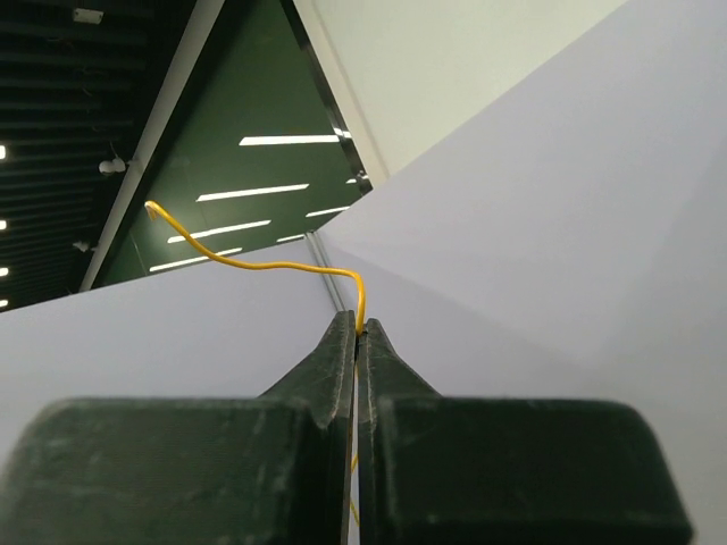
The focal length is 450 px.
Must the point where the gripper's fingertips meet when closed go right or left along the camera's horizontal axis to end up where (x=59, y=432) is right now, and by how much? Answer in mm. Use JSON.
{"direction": "left", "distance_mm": 20}

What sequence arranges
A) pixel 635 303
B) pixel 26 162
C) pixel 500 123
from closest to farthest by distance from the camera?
pixel 635 303, pixel 500 123, pixel 26 162

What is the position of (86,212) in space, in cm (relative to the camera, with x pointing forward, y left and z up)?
(355.2, 224.3, 47.7)

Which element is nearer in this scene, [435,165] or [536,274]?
[536,274]

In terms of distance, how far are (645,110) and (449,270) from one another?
491 mm

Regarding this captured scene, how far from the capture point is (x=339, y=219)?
127.8cm

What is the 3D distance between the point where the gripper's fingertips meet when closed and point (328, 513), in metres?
0.082

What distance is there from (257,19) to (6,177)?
6.909 ft

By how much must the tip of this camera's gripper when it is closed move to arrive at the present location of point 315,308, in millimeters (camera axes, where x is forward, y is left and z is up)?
(1152, 143, -88)

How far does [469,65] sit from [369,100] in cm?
35.0

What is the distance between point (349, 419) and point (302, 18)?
1.608 meters

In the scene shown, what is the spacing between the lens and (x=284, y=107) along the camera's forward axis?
167.5 centimetres

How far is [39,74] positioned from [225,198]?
1.030m

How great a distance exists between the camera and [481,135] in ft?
2.924

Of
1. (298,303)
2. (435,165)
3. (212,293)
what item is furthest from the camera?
(298,303)

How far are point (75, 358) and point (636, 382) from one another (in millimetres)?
1105

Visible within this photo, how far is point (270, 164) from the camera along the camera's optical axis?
183.7cm

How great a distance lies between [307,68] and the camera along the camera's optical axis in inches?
60.10

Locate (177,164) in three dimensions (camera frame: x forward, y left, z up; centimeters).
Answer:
(253.3, 107.3, 61.8)

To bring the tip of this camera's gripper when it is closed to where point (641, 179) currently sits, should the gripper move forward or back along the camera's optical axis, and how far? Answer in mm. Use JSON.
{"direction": "forward", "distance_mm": 552}

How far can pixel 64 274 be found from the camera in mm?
4281

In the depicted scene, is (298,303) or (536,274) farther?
(298,303)

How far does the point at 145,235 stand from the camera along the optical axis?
11.044ft

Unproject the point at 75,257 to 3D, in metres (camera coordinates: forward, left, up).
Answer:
(4.110, 2.702, 0.139)

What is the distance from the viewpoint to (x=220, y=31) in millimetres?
1861

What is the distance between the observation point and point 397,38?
1.169 m

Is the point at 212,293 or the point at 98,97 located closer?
the point at 212,293
